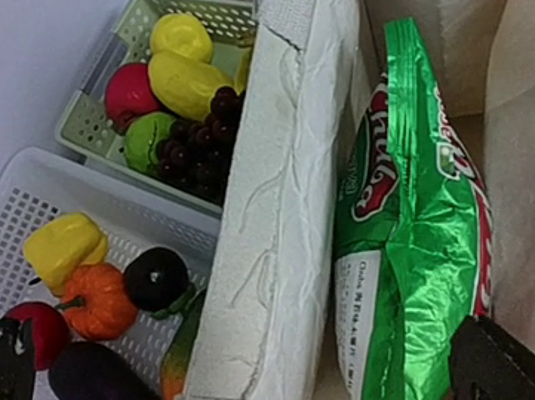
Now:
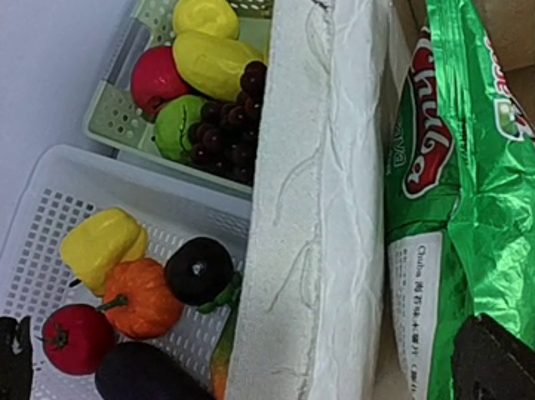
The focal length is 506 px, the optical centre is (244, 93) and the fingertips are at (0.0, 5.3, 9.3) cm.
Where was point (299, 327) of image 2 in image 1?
[254, 322]
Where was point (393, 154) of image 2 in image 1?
[346, 182]
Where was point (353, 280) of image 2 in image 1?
[302, 287]
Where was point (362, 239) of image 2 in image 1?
[312, 252]
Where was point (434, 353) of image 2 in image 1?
[369, 354]
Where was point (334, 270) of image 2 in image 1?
[286, 276]
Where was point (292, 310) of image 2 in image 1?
[249, 307]
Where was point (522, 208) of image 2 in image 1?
[452, 236]
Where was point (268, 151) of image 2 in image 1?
[240, 170]
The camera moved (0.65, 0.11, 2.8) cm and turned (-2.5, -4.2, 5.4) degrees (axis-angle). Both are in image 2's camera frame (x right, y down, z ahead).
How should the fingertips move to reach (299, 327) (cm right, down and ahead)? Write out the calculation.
Same point in image 1: (254, 322)
Lens distortion: large, but it mostly cancels out here
Corrected for the turn = (254, 322) rotated by (2.5, 4.2, -5.4) degrees = (311, 293)
Parallax in y = 293 - 327 = -34 px
Pixels from centre = 293 - 93 = 200 px
Depth = (focal length × move down - pixels from centre × move ahead) / parallax = (506 × 0.11 - 200 × 2.8) / (-34) = (55.66 - 560) / (-34) = -504.34 / (-34) = 14.8 cm
Right of the camera ≈ 1.8 cm
Down from the camera ≈ 7.4 cm
From the fingertips = (right, down, depth) - fingertips = (1.8, 7.4, 14.8) - (0.0, 5.3, 9.3) = (1.8, 2.1, 5.5) cm
Between the fingers? no
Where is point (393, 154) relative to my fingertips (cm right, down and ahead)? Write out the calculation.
Same point in image 1: (346, 182)
Lens distortion: small
Corrected for the turn = (346, 182) rotated by (2.5, 4.2, -5.4) degrees = (391, 149)
Parallax in y = 149 - 154 = -5 px, too small to triangulate
Depth by eye ≈ 21.1 cm
Right of the camera ≈ 6.5 cm
Down from the camera ≈ 2.7 cm
From the fingertips = (right, down, depth) - fingertips = (6.5, 2.7, 21.1) - (0.0, 5.3, 9.3) = (6.5, -2.6, 11.8) cm
Between the fingers? no
